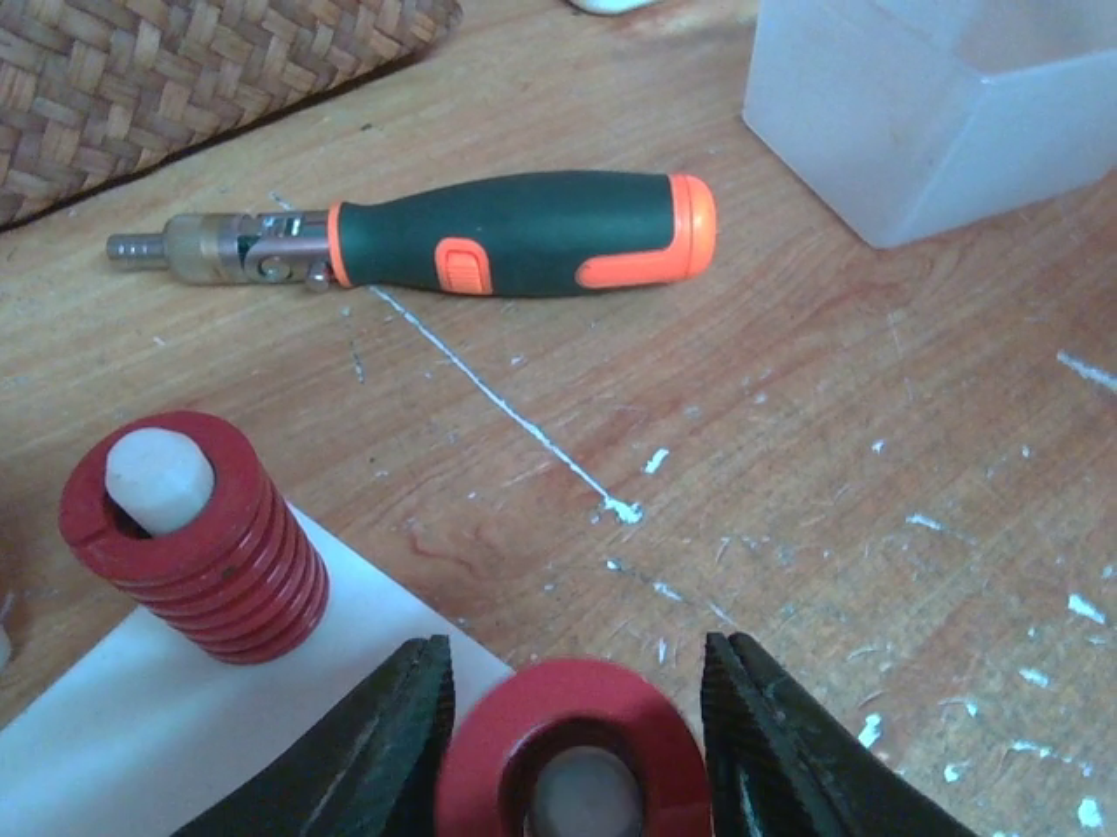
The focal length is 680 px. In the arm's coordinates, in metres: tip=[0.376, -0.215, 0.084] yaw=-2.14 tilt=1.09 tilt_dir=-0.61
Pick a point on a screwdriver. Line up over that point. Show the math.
Screwdriver: at (536, 234)
Where the gripper would land: (575, 665)
Error right in the picture ≈ -0.009 m
Error up in the picture ≈ 0.137 m
Picture right, in the arm's axes = (cos(yaw), sin(yaw)) = (cos(-2.14), sin(-2.14)) = (-0.539, -0.842)
Picture up, in the arm's axes = (-sin(yaw), cos(yaw)) = (0.842, -0.539)
Move = error right * picture right + error up * picture up = -0.009 * (-0.539, -0.842) + 0.137 * (0.842, -0.539) = (0.120, -0.066) m
New position = tip + move = (0.376, -0.215) + (0.120, -0.066) = (0.496, -0.281) m
Length of the move = sqrt(0.120^2 + (-0.066)^2) = 0.137 m
Already lined up (within 0.02 m)? 0.137 >= 0.02, so no
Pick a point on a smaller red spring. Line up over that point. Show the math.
Smaller red spring: at (238, 579)
Where the gripper would land: (575, 665)
Error right in the picture ≈ -0.057 m
Error up in the picture ≈ 0.018 m
Picture right, in the arm's axes = (cos(yaw), sin(yaw)) = (cos(-2.14), sin(-2.14)) = (-0.539, -0.842)
Picture up, in the arm's axes = (-sin(yaw), cos(yaw)) = (0.842, -0.539)
Move = error right * picture right + error up * picture up = -0.057 * (-0.539, -0.842) + 0.018 * (0.842, -0.539) = (0.046, 0.038) m
New position = tip + move = (0.376, -0.215) + (0.046, 0.038) = (0.422, -0.177) m
Length of the move = sqrt(0.046^2 + 0.038^2) = 0.060 m
Already lined up (within 0.02 m)? 0.060 >= 0.02, so no
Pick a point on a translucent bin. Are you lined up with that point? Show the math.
Translucent bin: at (932, 117)
Where the gripper would land: (575, 665)
Error right in the picture ≈ 0.111 m
Error up in the picture ≈ 0.171 m
Picture right, in the arm's axes = (cos(yaw), sin(yaw)) = (cos(-2.14), sin(-2.14)) = (-0.539, -0.842)
Picture up, in the arm's axes = (-sin(yaw), cos(yaw)) = (0.842, -0.539)
Move = error right * picture right + error up * picture up = 0.111 * (-0.539, -0.842) + 0.171 * (0.842, -0.539) = (0.084, -0.186) m
New position = tip + move = (0.376, -0.215) + (0.084, -0.186) = (0.460, -0.401) m
Length of the move = sqrt(0.084^2 + (-0.186)^2) = 0.204 m
Lined up (within 0.02 m)? 0.204 >= 0.02, so no
